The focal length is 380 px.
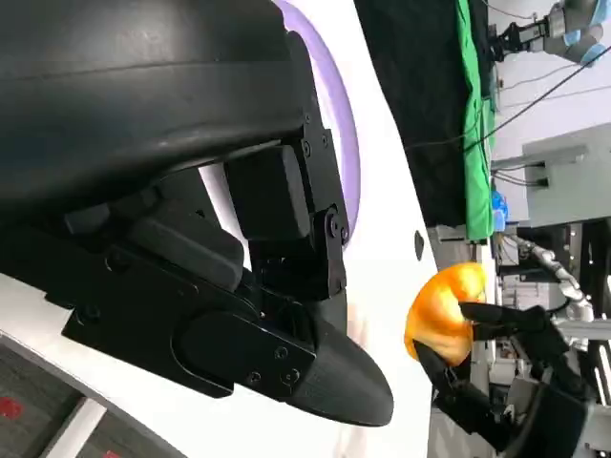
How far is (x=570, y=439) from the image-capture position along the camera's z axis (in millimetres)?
231

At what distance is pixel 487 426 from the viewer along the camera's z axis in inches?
11.44

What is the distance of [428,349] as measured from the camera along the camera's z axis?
0.324 meters
